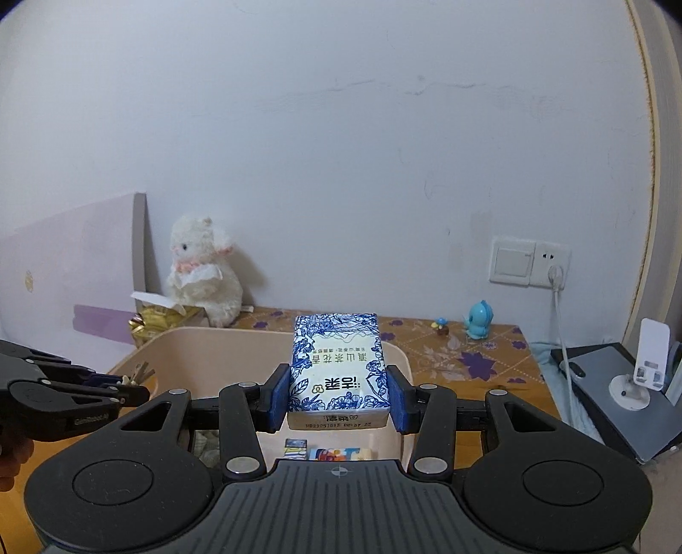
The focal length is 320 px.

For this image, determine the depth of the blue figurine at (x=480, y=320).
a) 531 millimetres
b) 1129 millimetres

a

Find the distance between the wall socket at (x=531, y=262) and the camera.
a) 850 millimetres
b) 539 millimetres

b

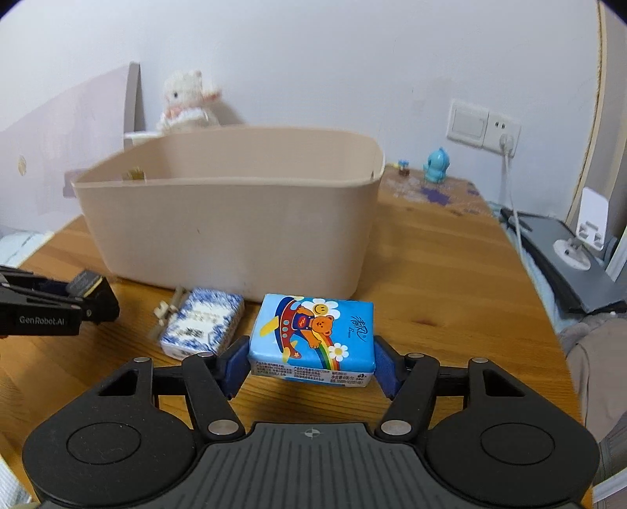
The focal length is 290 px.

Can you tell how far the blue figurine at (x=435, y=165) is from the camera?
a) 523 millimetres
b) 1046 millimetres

a

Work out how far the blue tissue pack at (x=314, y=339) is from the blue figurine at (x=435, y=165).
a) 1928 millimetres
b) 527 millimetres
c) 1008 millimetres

b

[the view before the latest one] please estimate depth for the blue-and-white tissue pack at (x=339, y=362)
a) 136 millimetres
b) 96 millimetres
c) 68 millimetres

a

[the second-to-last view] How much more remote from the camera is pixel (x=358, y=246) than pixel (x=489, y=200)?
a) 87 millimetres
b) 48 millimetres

a

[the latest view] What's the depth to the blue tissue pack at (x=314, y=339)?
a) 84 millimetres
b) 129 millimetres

b

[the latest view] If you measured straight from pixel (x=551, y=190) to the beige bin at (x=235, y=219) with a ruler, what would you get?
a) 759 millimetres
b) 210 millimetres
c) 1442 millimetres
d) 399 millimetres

a

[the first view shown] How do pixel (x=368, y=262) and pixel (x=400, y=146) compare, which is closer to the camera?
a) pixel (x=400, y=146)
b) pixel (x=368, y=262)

a

